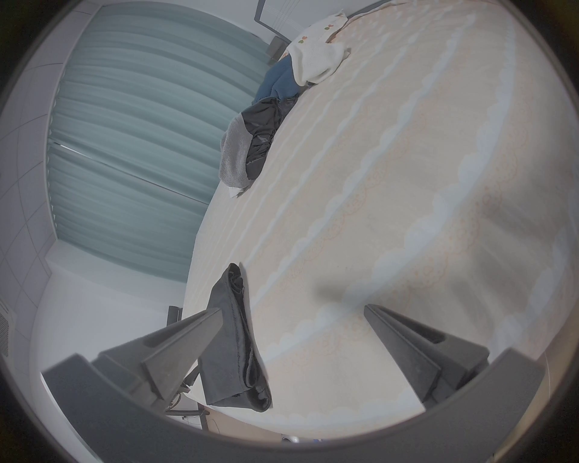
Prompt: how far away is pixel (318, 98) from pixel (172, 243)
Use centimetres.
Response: Estimated: 224.1 centimetres.

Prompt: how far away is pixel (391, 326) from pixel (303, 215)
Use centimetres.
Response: Estimated: 13.7 centimetres.

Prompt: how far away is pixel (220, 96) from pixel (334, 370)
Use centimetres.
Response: Estimated: 170.9 centimetres.

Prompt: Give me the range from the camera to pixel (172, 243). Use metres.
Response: 1.771 metres, roughly.

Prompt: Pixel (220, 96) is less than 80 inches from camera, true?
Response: Yep.

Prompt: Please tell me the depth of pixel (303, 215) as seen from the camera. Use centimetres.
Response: Roughly 17.6 centimetres.

